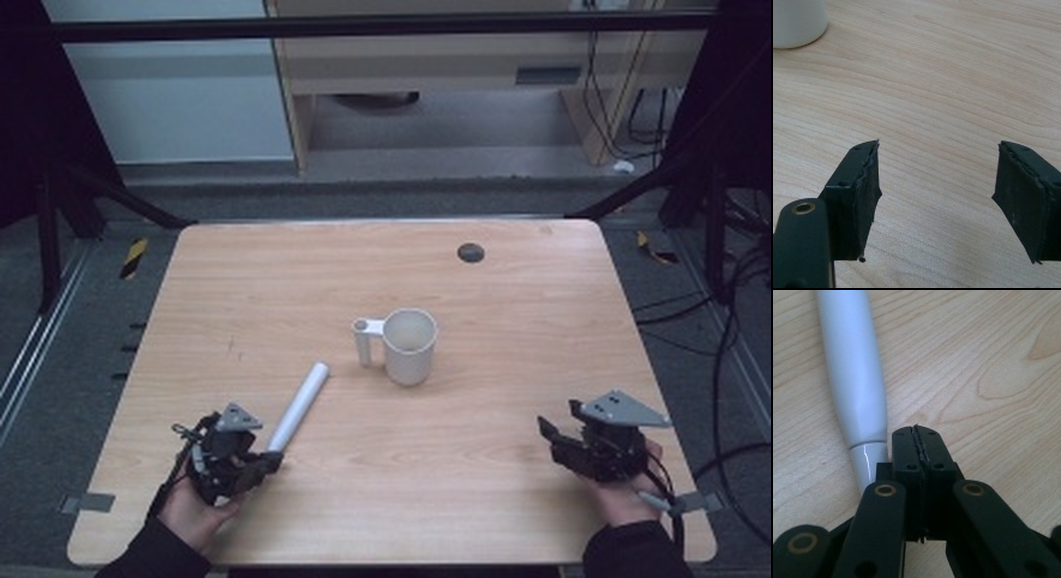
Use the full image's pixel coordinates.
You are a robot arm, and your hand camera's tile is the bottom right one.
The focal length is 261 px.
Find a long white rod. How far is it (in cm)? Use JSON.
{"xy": [852, 374], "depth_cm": 11.1}
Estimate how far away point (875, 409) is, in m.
0.109
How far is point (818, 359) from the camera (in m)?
0.131
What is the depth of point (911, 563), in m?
0.111
